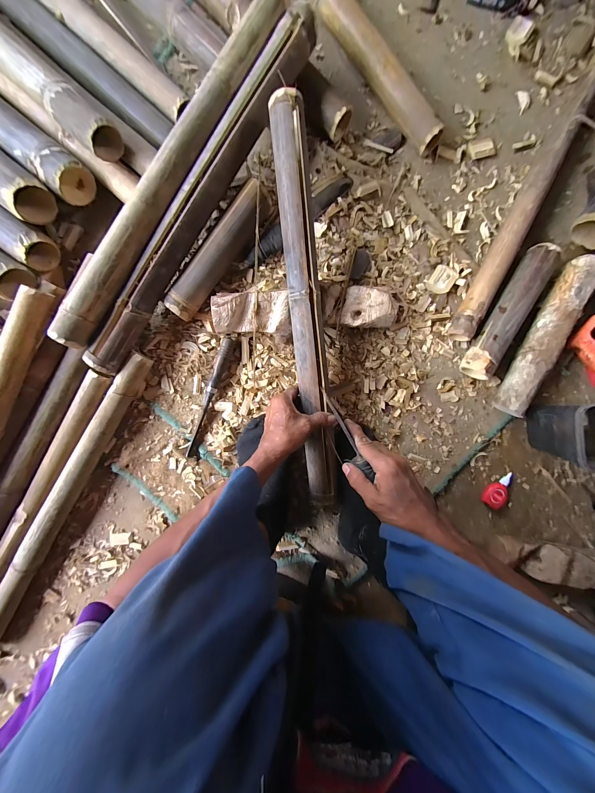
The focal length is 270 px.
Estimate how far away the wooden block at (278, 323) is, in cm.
50.2
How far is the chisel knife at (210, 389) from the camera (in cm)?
52.0
